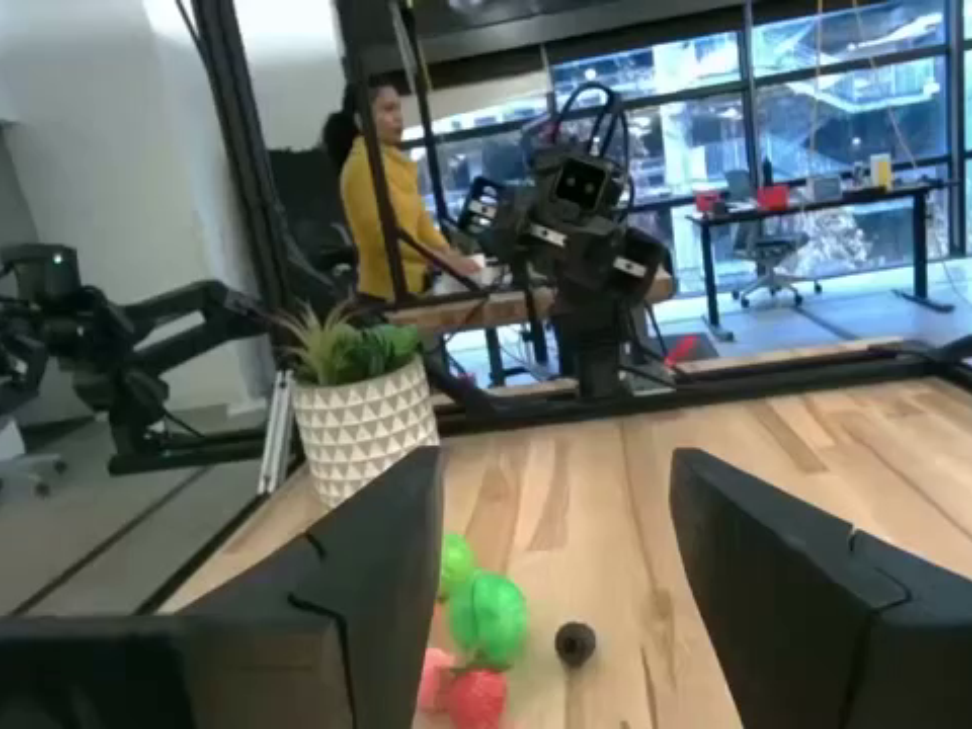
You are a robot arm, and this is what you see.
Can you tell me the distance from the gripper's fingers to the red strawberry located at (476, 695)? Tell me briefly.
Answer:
Close to 26.6cm.
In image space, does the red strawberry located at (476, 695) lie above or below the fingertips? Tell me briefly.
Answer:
In the image, the red strawberry located at (476, 695) is below the fingertips.
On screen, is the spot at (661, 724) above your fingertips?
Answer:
No.
